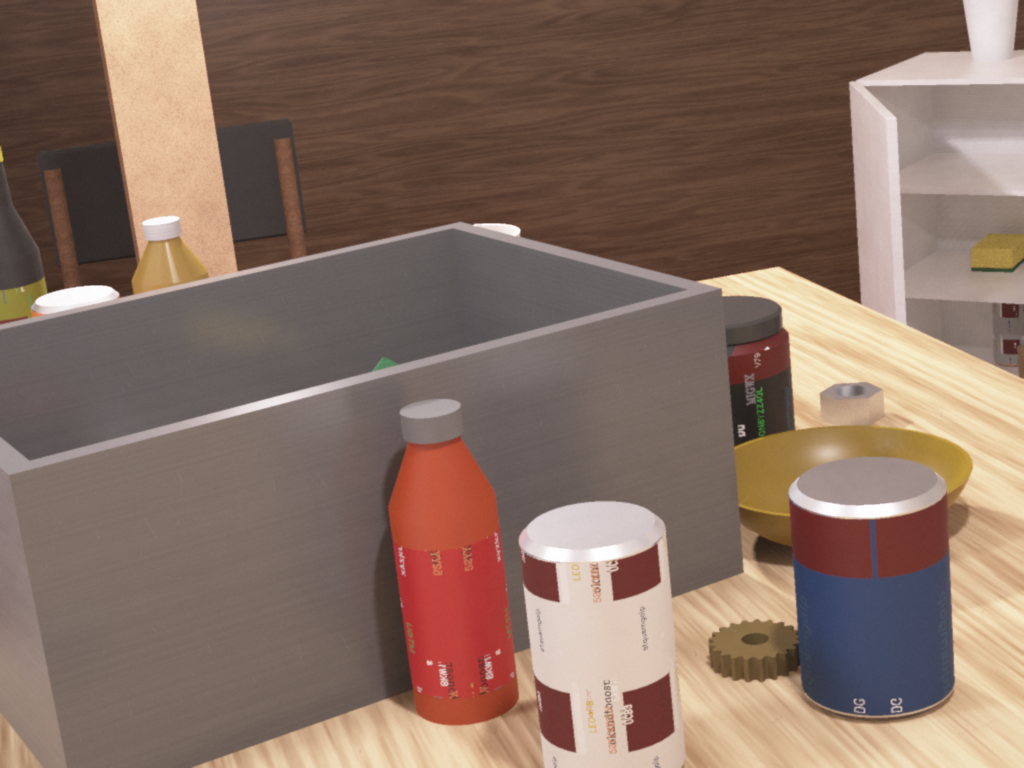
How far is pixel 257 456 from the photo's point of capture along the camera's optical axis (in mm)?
887

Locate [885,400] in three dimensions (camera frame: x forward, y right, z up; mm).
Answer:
(1330, 271, -12)

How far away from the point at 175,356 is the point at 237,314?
0.159 ft

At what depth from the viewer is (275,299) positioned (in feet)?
3.900

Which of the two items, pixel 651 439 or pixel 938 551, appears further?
pixel 651 439

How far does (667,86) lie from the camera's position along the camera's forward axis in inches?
168.60

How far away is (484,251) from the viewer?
1.213 meters

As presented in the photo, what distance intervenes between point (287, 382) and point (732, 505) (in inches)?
12.79

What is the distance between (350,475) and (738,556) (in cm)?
25.8

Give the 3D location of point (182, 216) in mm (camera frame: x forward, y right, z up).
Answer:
(2389, -430, 218)

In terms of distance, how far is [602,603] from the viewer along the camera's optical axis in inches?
31.38

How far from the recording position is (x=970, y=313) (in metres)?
3.129

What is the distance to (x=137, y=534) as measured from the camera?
86.3cm

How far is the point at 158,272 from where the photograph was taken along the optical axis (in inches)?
58.14

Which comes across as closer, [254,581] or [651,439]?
[254,581]

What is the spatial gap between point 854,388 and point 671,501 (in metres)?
0.330
